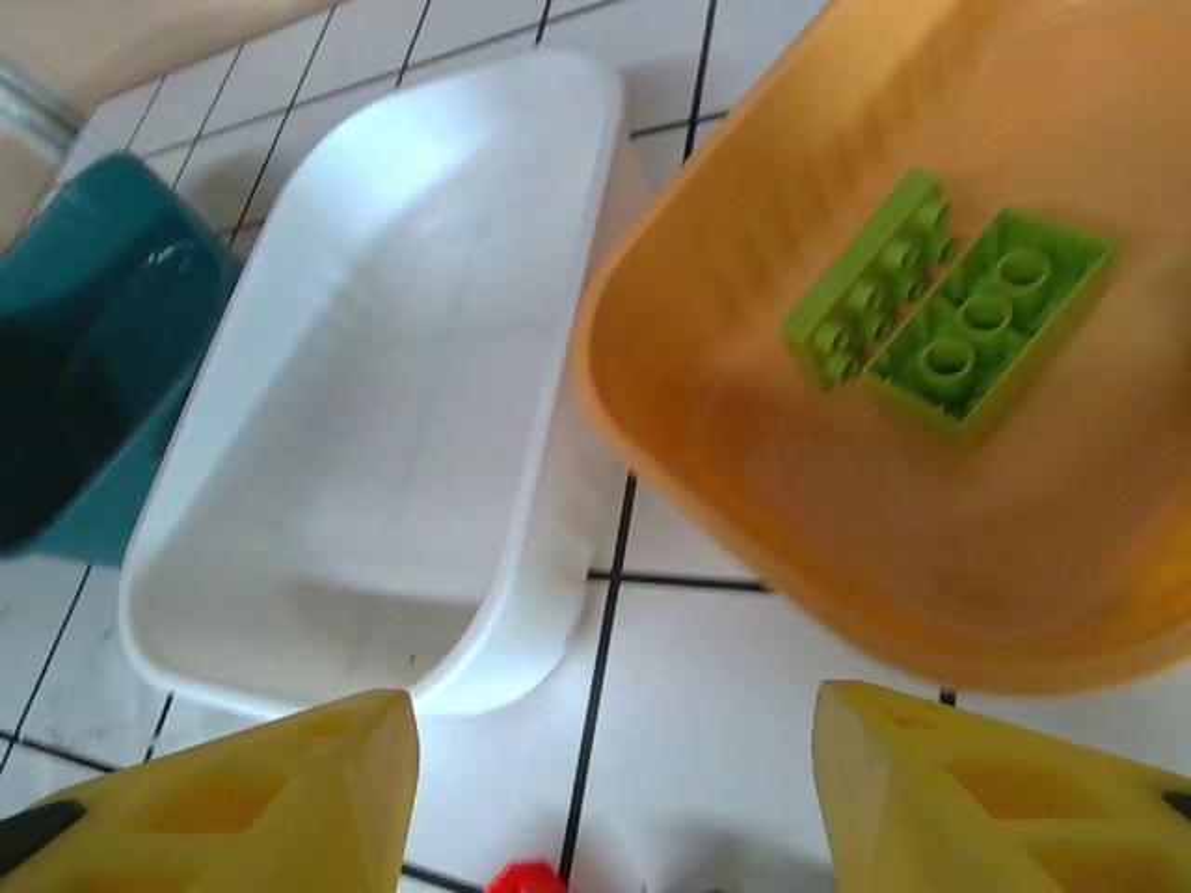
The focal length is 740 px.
### ok so the orange tub at (1018, 566) and the dark teal plastic tub at (118, 283), which one is further away from the camera in this shot
The dark teal plastic tub.

### I need the width of the lime green lego at (987, 330). (in centimetres)
3.6 cm.

### How long is the lime green lego at (987, 330) from one end to the other? (in centimetres)
6.5 cm.

